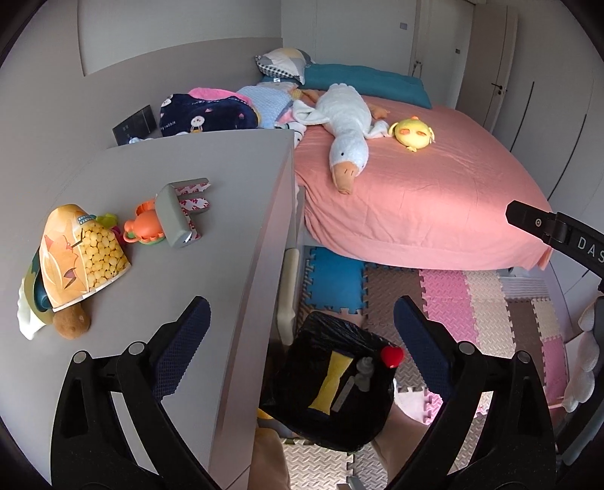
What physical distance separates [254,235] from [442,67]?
4519 millimetres

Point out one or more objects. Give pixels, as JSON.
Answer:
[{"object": "snack bag", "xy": [81, 254]}]

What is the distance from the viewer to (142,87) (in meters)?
0.456

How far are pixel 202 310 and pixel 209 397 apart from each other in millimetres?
76

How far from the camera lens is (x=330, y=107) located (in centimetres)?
91.9

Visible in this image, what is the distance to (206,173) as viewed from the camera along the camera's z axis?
0.284 metres

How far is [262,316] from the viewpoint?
25.7cm

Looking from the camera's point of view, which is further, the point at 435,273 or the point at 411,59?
the point at 411,59

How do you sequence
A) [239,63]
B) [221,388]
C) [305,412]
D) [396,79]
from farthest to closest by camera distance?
[396,79], [239,63], [305,412], [221,388]

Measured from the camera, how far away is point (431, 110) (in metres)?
1.487

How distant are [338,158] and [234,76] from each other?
950 millimetres

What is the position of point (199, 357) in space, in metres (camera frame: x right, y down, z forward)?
(-0.074, 0.083, 0.139)

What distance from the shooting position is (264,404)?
0.506 meters

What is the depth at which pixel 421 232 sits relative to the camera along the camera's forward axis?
2.821ft

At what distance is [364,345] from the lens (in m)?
0.697

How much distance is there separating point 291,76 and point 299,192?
1274 millimetres

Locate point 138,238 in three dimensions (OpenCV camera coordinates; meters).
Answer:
(-0.158, -0.002, 0.182)

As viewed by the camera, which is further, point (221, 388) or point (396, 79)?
point (396, 79)
